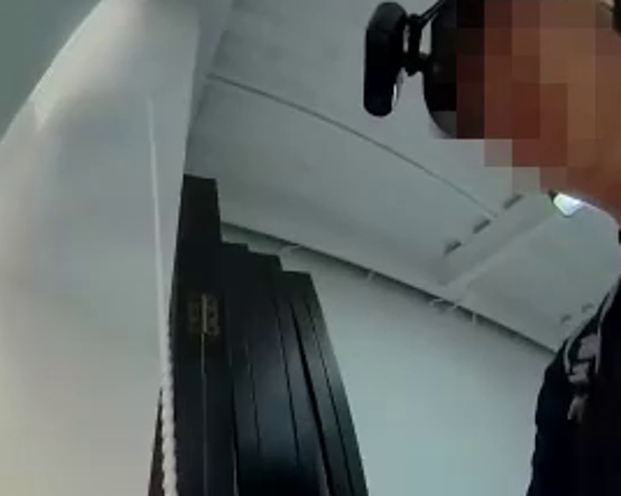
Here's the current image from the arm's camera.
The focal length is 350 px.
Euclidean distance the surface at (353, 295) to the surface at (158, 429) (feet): 6
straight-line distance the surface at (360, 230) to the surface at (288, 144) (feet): 2
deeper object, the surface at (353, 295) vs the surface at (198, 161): surface at (353, 295)
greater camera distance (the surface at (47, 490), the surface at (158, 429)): surface at (158, 429)
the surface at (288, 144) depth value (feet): 6
